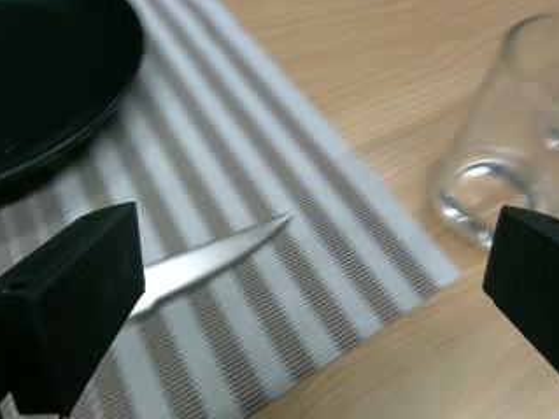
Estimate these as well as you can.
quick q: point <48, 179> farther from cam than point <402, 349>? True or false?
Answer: True
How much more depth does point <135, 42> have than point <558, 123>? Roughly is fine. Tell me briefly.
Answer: Estimated 11 cm.
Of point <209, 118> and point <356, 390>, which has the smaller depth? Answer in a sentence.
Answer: Point <356, 390> is closer.
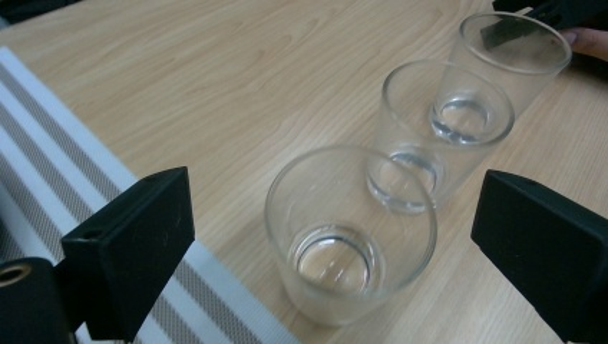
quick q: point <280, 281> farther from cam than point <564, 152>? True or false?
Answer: False
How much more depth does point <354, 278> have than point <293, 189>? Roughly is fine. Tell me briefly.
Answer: Estimated 3 cm.
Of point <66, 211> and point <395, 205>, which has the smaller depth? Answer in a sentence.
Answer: Point <395, 205> is closer.
